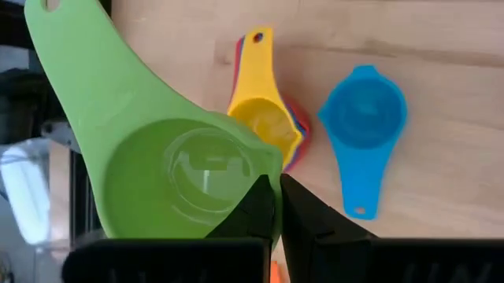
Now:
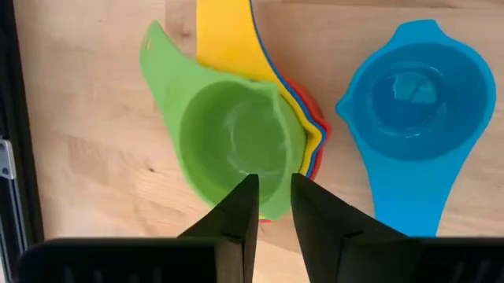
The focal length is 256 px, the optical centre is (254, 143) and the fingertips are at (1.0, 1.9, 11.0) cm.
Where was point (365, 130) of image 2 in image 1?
[334, 128]
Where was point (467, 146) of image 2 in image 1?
[393, 140]
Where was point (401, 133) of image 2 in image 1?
[357, 131]
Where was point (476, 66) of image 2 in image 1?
[395, 93]
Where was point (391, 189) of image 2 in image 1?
[349, 165]
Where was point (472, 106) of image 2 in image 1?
[395, 116]
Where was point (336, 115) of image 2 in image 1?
[320, 120]
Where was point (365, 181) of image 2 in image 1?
[335, 162]
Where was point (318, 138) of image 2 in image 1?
[299, 137]
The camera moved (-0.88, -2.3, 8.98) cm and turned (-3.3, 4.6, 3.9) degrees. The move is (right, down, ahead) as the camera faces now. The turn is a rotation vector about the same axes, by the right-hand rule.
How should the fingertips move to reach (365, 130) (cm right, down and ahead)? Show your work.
Match in image 1: (334, 128)
Lens distortion: small
With the camera's turn undone = (334, 128) rotated by (3.3, -4.6, -3.9) degrees = (311, 109)
Disparity in x = 311 - 365 = -54 px
Pixels from centre = 311 - 254 = 57 px
Depth = (focal length * move right - pixels from centre * move ahead) / disparity = (256 * (-0.88) - 57 * 8.98) / (-54) = (-225.28 - 511.86) / (-54) = -737.14 / (-54) = 13.7 cm
Right of the camera = (x - centre x) * depth / focal length = (365 - 254) * 13.7 / 256 = 5.9 cm
Down from the camera = (y - centre y) * depth / focal length = (130 - 143) * 13.7 / 256 = -0.7 cm
Offset = (right, down, depth) - fingertips = (5.9, -0.7, 13.7) - (1.0, 1.9, 11.0) = (4.9, -2.6, 2.7) cm
Between the fingers? no
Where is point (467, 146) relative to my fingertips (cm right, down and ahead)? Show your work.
Match in image 1: (393, 140)
Lens distortion: small
With the camera's turn undone = (393, 140) rotated by (3.3, -4.6, -3.9) degrees = (367, 117)
Disparity in x = 367 - 467 = -100 px
Pixels from centre = 367 - 254 = 113 px
Depth = (focal length * move right - pixels from centre * move ahead) / disparity = (256 * (-0.88) - 113 * 8.98) / (-100) = (-225.28 - 1014.74) / (-100) = -1240.02 / (-100) = 12.4 cm
Right of the camera ≈ 10.5 cm
Down from the camera ≈ 0.1 cm
Offset = (right, down, depth) - fingertips = (10.5, 0.1, 12.4) - (1.0, 1.9, 11.0) = (9.5, -1.8, 1.4) cm
Between the fingers? no
